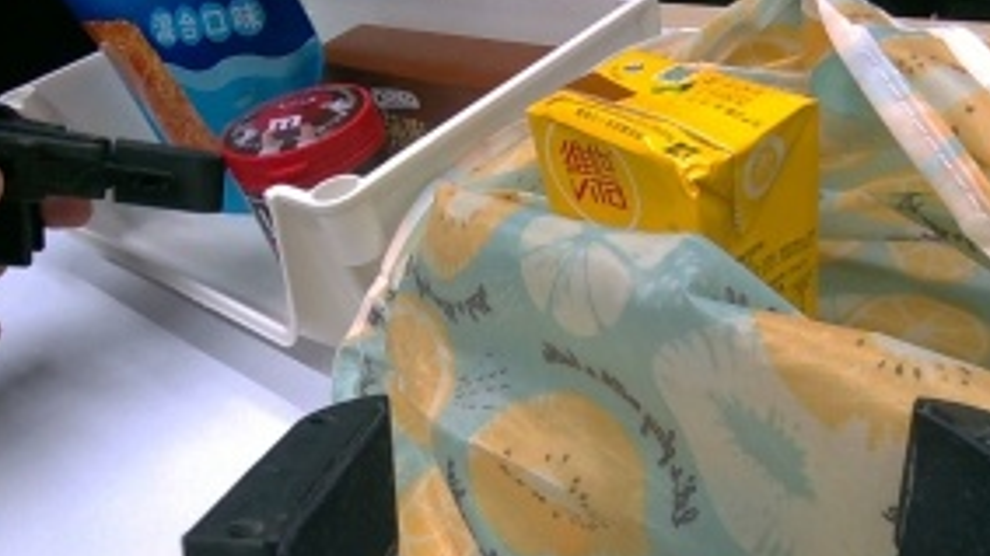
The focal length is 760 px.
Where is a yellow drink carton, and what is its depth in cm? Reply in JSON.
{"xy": [680, 155], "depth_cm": 16.4}
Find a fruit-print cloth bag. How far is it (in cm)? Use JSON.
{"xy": [715, 449], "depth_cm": 13.3}
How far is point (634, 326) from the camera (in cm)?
13.3
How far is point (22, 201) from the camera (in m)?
0.270
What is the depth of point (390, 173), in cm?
24.7
